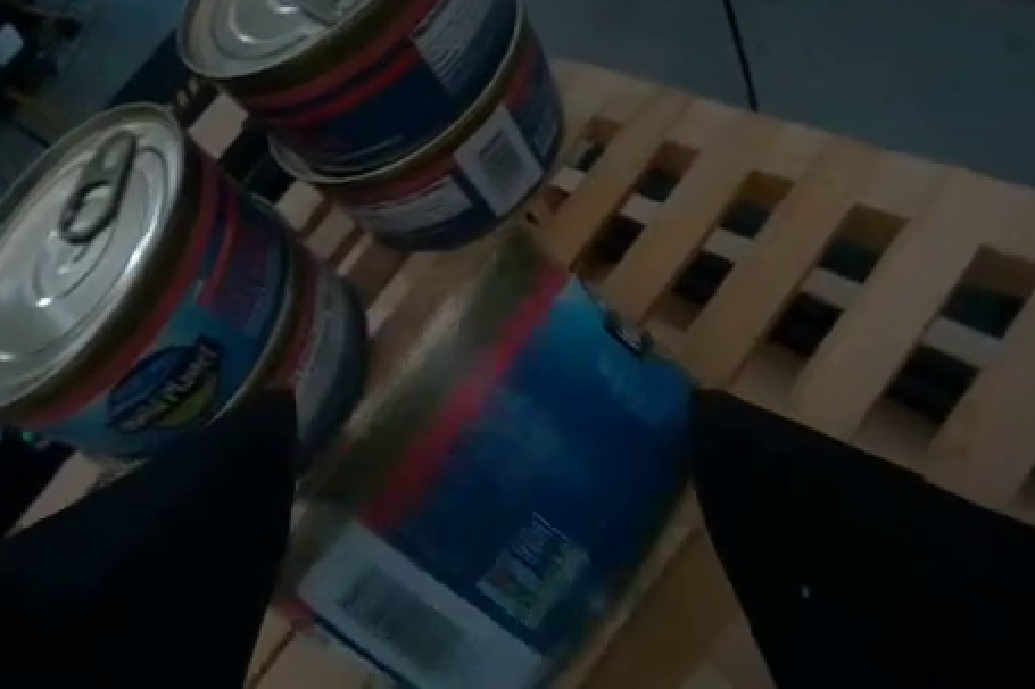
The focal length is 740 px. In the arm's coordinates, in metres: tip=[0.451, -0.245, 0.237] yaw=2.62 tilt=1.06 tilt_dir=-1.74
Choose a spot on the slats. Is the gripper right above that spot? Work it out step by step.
Slats: at (879, 305)
Going straight down, the gripper lands at: (528, 434)
Gap right in the picture ≈ 0.058 m
Gap up in the picture ≈ 0.040 m
Picture right, in the arm's axes = (cos(yaw), sin(yaw)) = (cos(2.62), sin(2.62)) = (-0.867, 0.498)
Picture up, in the arm's axes = (-sin(yaw), cos(yaw)) = (-0.498, -0.867)
Move = gap right × picture right + gap up × picture up = 0.058 × (-0.867, 0.498) + 0.040 × (-0.498, -0.867) = (-0.070, -0.006) m
Target = tip + move = (0.451, -0.245) + (-0.070, -0.006) = (0.381, -0.251) m
Distance to move = √((-0.070)² + (-0.006)²) = 0.070 m
Lined up (within 0.02 m)? 0.070 ≥ 0.02, so no
